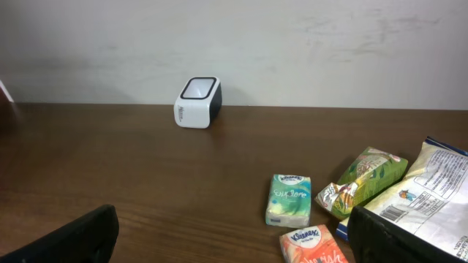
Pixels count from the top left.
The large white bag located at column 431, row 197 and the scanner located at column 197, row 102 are 42.7 centimetres apart.
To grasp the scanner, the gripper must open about 11.6 centimetres.
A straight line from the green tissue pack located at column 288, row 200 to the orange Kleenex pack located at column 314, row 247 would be 6.9 centimetres long.
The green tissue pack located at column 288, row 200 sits 29.7 centimetres from the camera.
